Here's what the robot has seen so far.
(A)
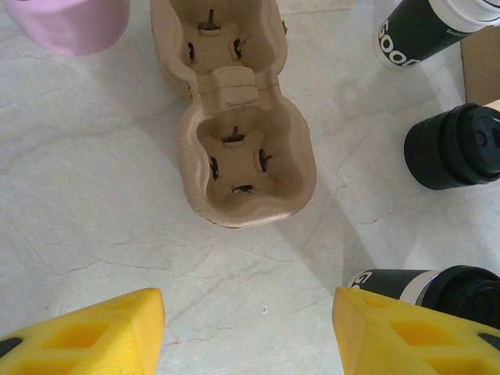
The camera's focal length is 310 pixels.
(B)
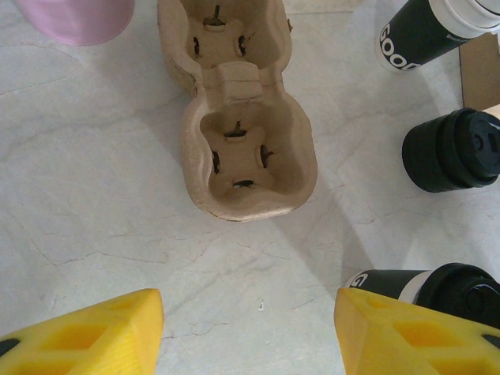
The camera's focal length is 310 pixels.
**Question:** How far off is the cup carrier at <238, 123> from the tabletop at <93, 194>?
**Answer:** roughly 5.8 inches

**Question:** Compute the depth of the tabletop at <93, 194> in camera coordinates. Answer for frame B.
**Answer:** roughly 11.0 inches

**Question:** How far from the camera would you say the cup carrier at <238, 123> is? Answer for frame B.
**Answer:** roughly 10.8 inches

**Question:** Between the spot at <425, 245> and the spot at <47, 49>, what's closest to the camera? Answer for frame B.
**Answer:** the spot at <47, 49>

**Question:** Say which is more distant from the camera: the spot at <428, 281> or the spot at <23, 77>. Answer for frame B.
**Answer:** the spot at <23, 77>

